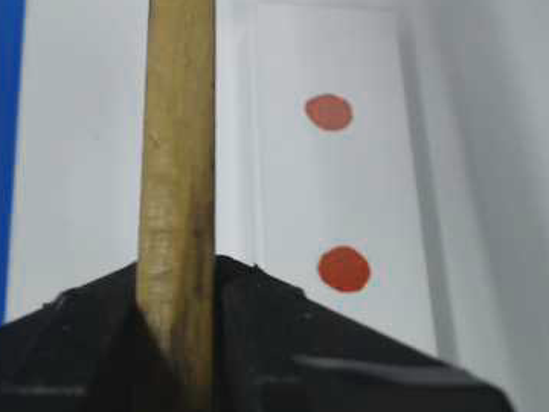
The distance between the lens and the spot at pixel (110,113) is 36.8 cm.
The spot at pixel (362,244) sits 33.9 cm from the camera.
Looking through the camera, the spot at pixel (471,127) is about 38.6 cm away.
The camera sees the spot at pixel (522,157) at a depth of 38.2 cm.
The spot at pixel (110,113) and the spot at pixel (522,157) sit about 15.5 cm from each other.
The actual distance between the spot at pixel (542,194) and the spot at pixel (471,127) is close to 3.6 cm.
